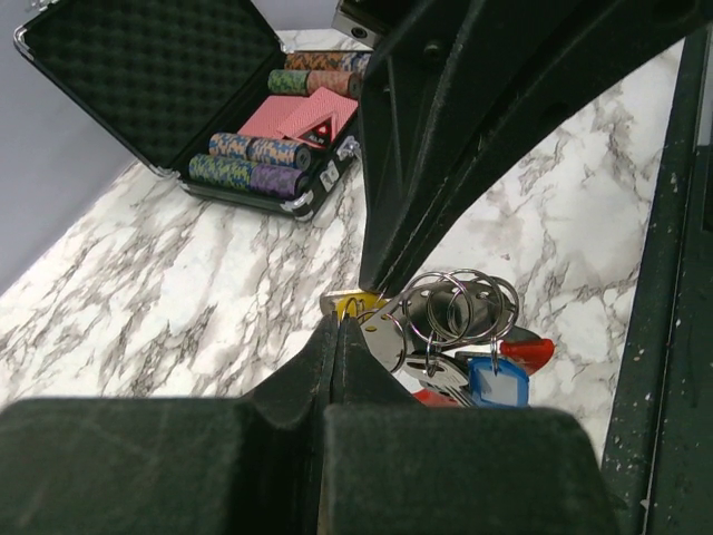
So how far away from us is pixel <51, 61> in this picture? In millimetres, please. The camera is separated from pixel <51, 61> by 485 millimetres.
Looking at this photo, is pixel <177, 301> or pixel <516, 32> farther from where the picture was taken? For pixel <177, 301> versus pixel <516, 32>, the deeper object is pixel <177, 301>.
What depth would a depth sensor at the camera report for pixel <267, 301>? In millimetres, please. The distance from the camera to pixel <267, 301> is 452 millimetres.
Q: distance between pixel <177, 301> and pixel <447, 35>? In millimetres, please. Between pixel <177, 301> and pixel <447, 35>, the distance is 438 millimetres.
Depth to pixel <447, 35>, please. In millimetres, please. The distance from the camera to pixel <447, 35> is 127 millimetres.
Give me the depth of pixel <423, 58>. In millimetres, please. The scene depth at pixel <423, 58> is 139 millimetres.
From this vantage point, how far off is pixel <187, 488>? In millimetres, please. The z-distance from the camera to pixel <187, 488> is 30 millimetres.
